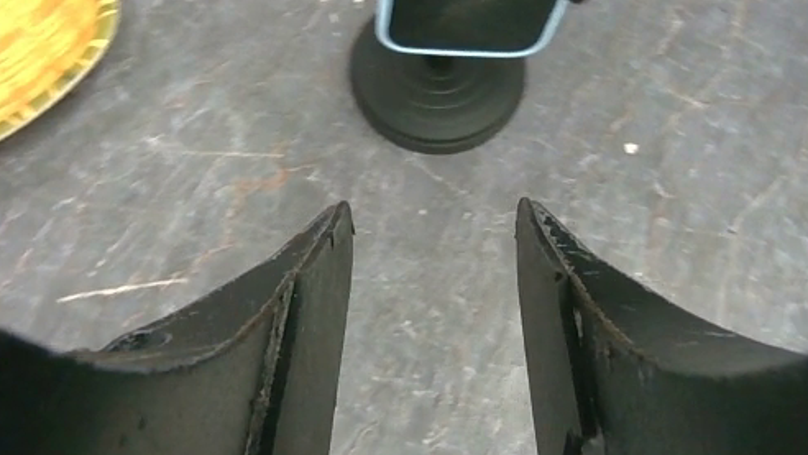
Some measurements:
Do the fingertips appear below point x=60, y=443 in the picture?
no
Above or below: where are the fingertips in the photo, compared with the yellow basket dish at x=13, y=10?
below
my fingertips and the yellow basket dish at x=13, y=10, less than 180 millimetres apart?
no
